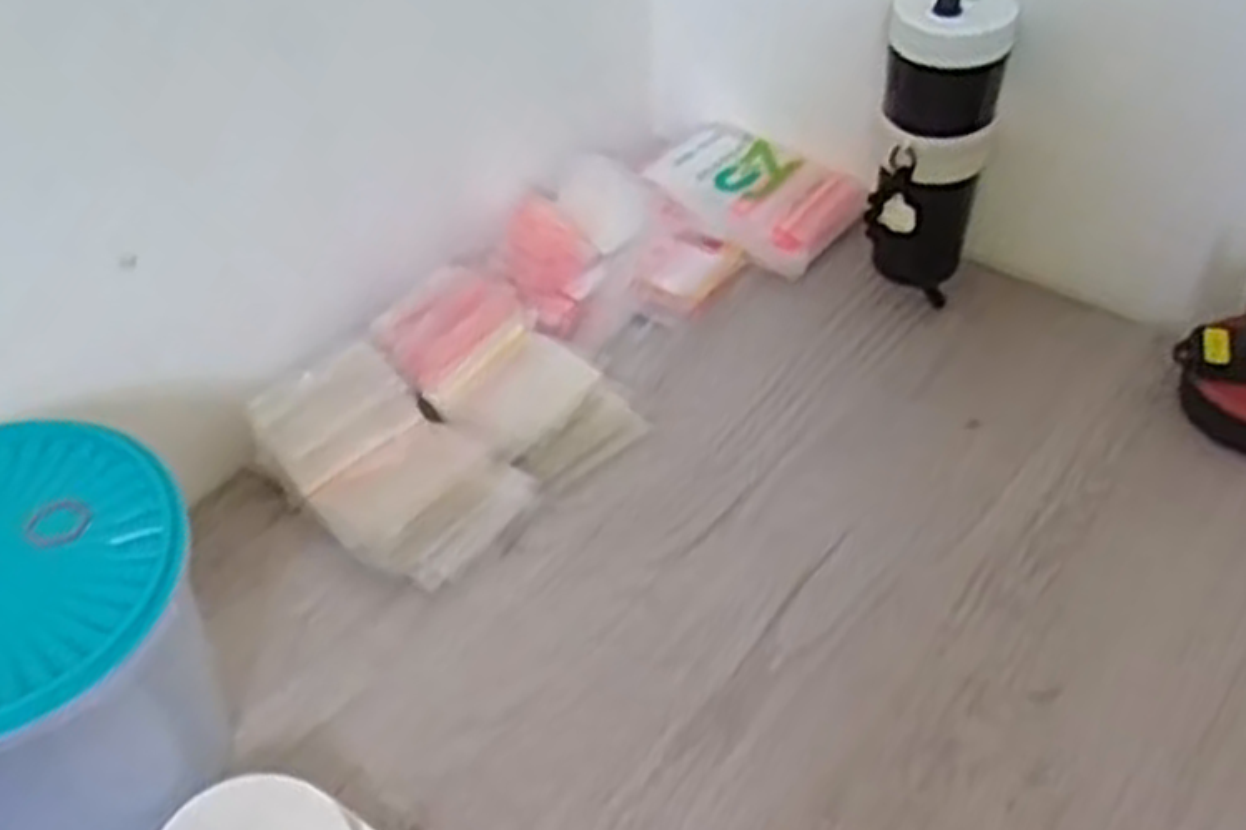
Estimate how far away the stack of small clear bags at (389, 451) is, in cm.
91.0
